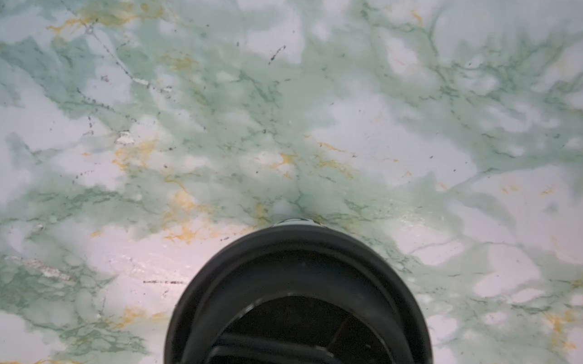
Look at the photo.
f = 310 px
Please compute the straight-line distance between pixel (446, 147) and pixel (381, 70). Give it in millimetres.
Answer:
Roughly 64 mm
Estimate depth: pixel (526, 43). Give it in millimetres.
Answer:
Roughly 201 mm
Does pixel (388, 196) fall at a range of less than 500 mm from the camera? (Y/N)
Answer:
Y
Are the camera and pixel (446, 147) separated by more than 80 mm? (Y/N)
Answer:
Y
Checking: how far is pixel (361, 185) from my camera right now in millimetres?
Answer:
Roughly 205 mm
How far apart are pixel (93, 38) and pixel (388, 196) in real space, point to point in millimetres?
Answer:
Roughly 214 mm
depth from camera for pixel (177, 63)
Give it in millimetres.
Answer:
Roughly 203 mm
